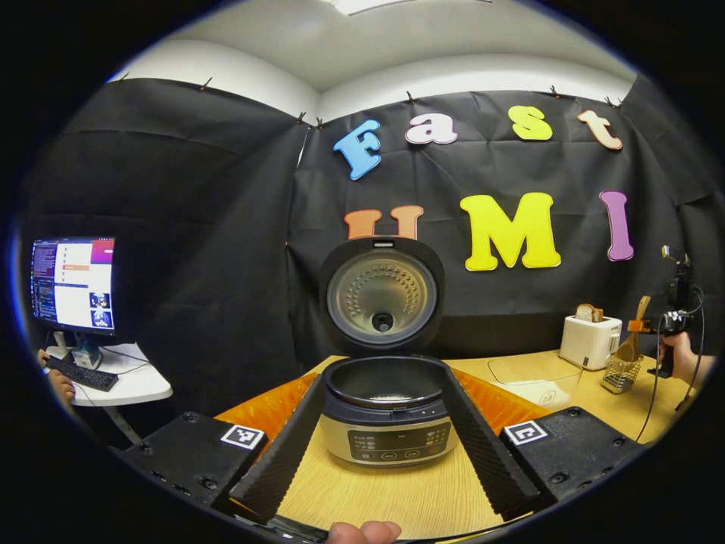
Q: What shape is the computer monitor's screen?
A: Roughly rectangular
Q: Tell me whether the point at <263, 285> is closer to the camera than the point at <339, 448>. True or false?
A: false
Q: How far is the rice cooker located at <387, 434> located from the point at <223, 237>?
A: 36 inches
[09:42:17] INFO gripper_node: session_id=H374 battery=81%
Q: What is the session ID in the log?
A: The session ID in the log is H374.
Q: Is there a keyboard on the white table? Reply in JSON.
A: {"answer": "yes"}
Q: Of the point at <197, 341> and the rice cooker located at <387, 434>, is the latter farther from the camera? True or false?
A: false
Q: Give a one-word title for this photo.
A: Workspace
